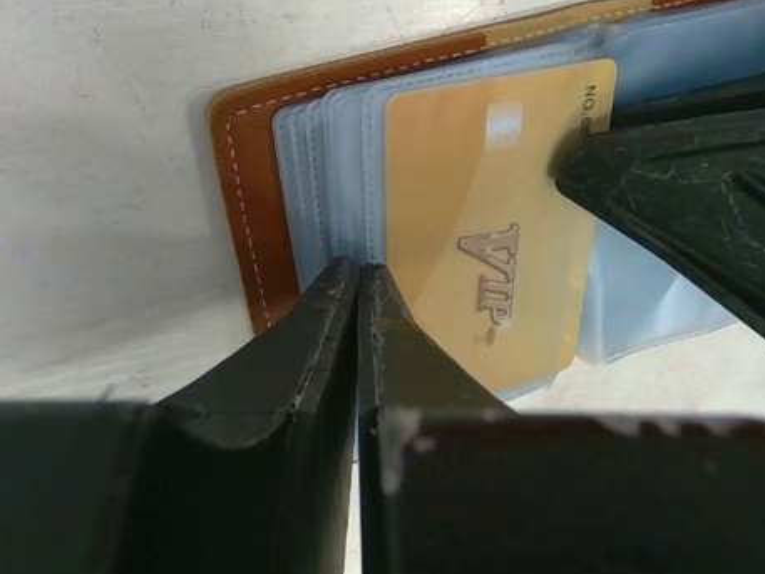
[request] How long is a straight line from the fingertips to the tan-gold credit card at (x=487, y=233), in centimeters?
[reply] ~3.2 centimetres
[request] How long is a straight line from the fingertips to the wallet at (x=295, y=121), in centimeters?
[reply] ~3.5 centimetres
